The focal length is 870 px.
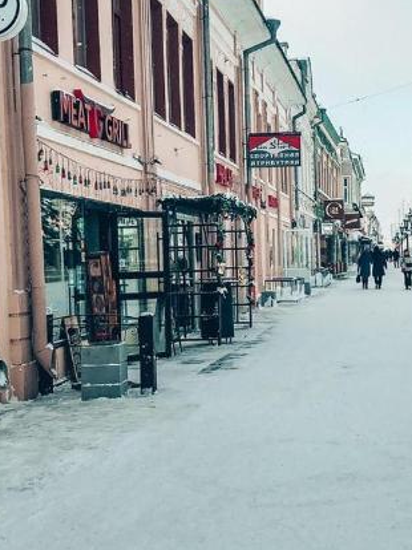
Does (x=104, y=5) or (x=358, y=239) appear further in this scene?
(x=358, y=239)

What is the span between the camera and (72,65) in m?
10.8

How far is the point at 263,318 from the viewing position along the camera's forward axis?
67.3 ft

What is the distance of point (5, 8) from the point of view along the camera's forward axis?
24.3 feet

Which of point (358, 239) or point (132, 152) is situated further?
point (358, 239)

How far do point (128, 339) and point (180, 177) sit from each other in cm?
431

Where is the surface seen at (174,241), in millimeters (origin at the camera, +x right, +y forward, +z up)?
(-590, 16634, 651)

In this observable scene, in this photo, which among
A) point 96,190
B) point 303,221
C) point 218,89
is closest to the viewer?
point 96,190

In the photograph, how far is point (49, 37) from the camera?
34.4 ft

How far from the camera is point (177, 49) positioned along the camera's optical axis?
17.0 m

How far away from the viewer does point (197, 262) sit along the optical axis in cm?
1882

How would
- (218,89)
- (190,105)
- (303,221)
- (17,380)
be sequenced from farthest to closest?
1. (303,221)
2. (218,89)
3. (190,105)
4. (17,380)

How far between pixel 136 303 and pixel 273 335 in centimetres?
286

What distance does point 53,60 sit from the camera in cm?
1020

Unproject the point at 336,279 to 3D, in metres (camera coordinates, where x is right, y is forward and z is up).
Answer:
(7.74, 50.76, -0.27)

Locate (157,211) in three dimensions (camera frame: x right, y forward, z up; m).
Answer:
(-0.70, 12.76, 0.93)

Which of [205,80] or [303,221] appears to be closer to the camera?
[205,80]

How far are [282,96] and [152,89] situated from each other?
67.4ft

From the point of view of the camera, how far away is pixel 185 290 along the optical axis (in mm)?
14496

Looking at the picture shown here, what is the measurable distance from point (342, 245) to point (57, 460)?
58.2 meters

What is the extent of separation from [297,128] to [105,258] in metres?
29.3

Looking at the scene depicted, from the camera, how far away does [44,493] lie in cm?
541

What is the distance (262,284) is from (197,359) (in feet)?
48.4
